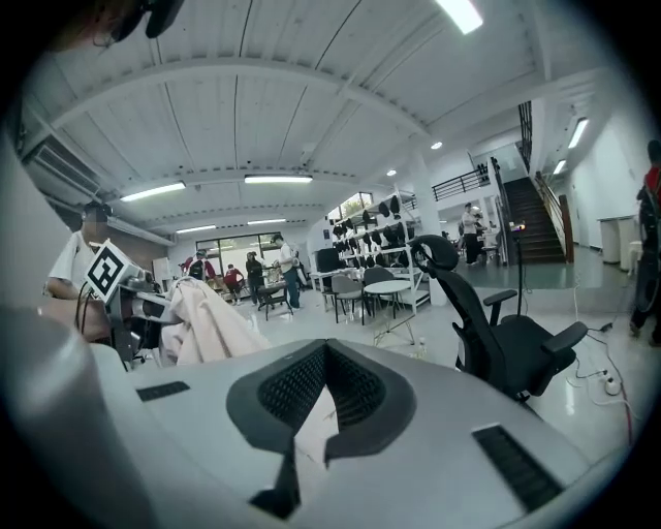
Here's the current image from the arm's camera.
* **farther from lens, the spot at (354,217) or the spot at (340,325):** the spot at (354,217)
* **the spot at (318,161) depth beyond the spot at (294,138):** 0.71 m
* **proximity winner the spot at (371,172) vs the spot at (437,220):** the spot at (437,220)
* **the spot at (378,127) range from camera:** 1.90 m
